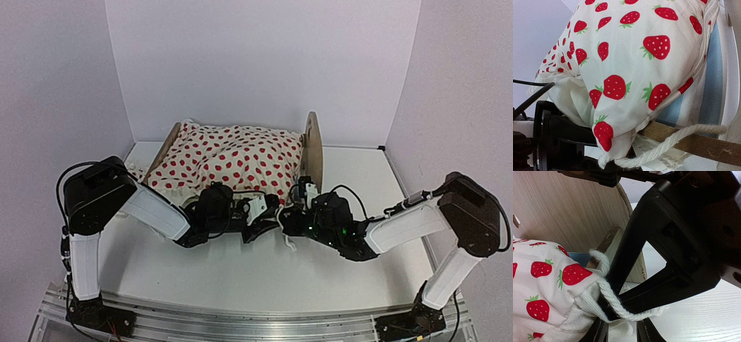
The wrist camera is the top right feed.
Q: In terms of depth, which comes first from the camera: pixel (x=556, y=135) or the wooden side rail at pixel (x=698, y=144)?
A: The wooden side rail at pixel (x=698, y=144).
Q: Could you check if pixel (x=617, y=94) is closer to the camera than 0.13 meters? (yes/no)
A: Yes.
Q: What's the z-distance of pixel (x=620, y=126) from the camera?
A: Approximately 0.065 meters.
